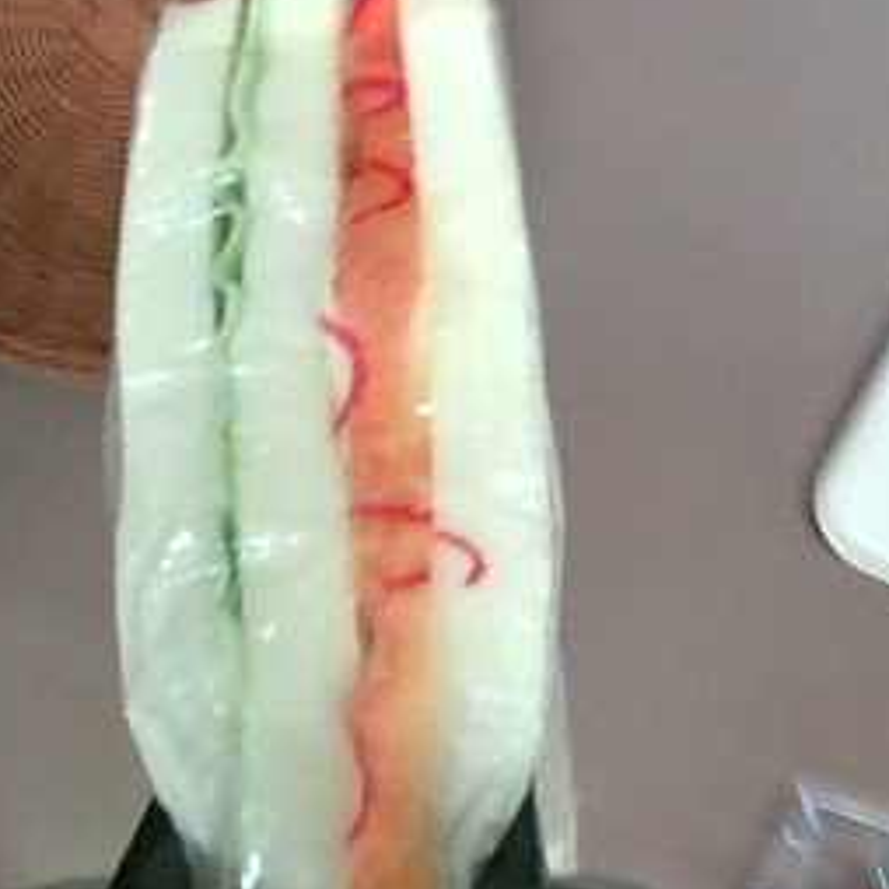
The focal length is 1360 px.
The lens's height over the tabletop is 0.609 meters.
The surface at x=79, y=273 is 0.020 meters above the tabletop.
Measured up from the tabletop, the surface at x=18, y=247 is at 0.019 meters.
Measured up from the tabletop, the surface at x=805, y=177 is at 0.000 meters.
